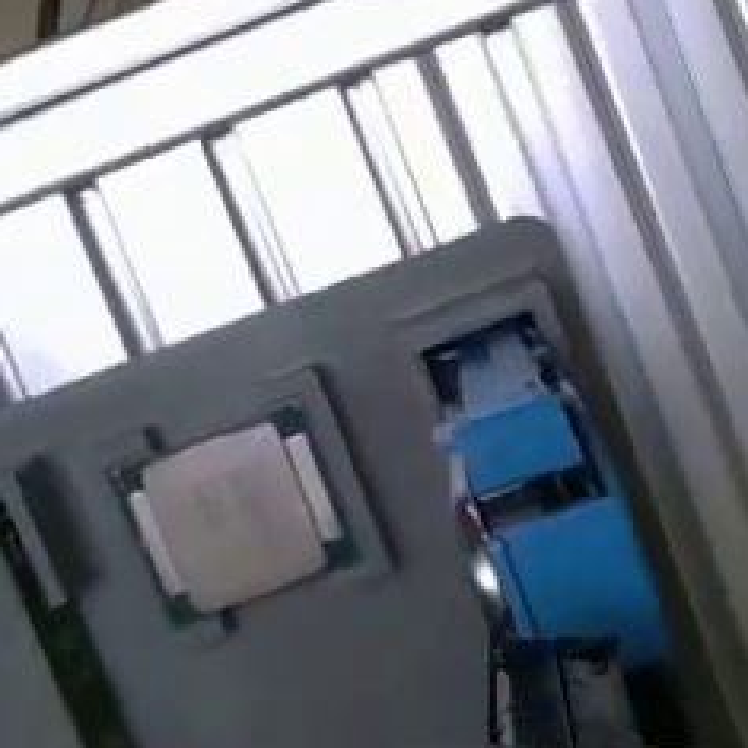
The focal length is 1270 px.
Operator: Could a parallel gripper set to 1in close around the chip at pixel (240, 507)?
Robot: no
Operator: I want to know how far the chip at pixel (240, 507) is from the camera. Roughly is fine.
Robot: 13in
